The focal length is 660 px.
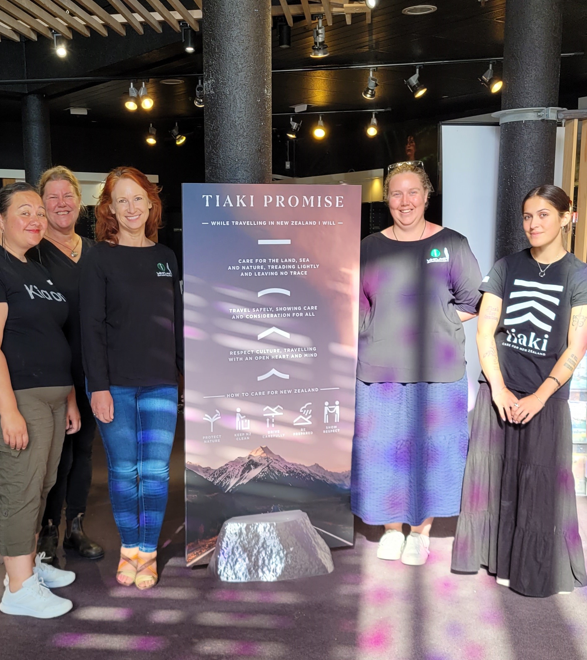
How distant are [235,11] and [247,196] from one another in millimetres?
739

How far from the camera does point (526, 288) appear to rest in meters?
2.63

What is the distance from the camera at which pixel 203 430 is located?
8.63ft

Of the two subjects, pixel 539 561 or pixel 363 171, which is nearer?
pixel 539 561

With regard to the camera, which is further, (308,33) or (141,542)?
(308,33)

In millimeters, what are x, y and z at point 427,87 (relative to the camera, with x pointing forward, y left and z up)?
(7557, -1542, 2802)

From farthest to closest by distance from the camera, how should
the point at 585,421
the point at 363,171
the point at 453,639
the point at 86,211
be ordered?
1. the point at 363,171
2. the point at 86,211
3. the point at 585,421
4. the point at 453,639

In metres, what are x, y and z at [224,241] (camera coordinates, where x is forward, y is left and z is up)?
(2.53, 0.27, 0.34)

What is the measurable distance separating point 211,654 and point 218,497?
0.61 meters

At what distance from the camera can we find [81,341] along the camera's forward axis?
2577mm

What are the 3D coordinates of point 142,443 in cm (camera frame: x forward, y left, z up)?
(266, 61, -46)

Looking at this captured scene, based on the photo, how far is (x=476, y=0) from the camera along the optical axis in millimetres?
4724

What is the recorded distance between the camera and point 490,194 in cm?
363

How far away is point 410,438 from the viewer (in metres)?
2.89

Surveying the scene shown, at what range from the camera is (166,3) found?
4645 mm

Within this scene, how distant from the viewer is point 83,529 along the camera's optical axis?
323 cm

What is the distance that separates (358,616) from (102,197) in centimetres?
188

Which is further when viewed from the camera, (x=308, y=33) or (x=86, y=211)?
(x=86, y=211)

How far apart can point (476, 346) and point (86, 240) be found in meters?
1.94

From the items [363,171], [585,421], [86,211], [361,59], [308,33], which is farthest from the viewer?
[363,171]

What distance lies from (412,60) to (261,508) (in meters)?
5.16

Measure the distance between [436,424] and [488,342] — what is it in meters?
0.42

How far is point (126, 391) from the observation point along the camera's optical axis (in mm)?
2584
